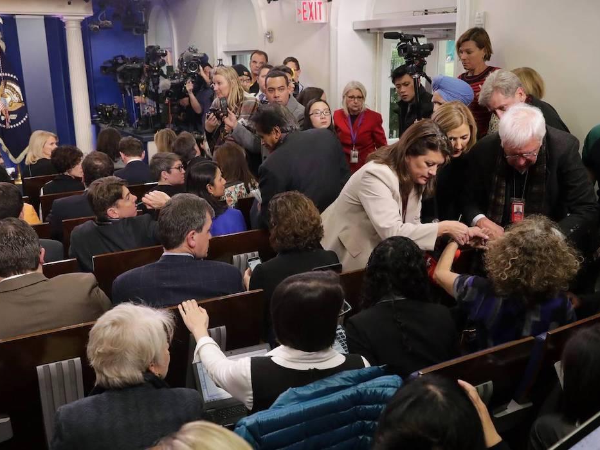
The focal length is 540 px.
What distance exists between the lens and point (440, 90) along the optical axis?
3.71 metres

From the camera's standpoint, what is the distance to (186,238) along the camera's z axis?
2.37 meters

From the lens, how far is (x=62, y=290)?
2135mm

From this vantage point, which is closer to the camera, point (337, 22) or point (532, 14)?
point (532, 14)

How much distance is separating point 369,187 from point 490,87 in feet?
3.87

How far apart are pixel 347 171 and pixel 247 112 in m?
1.53

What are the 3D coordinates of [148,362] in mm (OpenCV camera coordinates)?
(-423, 384, 1482)

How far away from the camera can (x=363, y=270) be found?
2.46 m

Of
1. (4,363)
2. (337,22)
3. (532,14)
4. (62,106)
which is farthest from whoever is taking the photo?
(62,106)

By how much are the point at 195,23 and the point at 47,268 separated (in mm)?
9000

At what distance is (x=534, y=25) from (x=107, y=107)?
787 cm

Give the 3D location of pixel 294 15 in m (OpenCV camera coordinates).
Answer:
(-0.08, -3.04, 7.80)

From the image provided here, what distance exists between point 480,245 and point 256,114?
1801 millimetres

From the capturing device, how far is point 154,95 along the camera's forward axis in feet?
32.2

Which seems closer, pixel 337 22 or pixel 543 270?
pixel 543 270

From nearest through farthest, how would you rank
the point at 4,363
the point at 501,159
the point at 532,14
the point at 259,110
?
1. the point at 4,363
2. the point at 501,159
3. the point at 259,110
4. the point at 532,14

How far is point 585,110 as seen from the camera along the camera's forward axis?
416 cm

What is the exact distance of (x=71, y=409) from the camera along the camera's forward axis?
54.7 inches

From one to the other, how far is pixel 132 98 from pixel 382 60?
6.13 metres

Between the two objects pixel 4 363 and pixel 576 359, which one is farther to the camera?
pixel 4 363

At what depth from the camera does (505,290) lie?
6.43 feet

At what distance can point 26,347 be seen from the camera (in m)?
1.82

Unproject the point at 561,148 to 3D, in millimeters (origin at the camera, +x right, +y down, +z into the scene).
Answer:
(1223, -357, 2604)
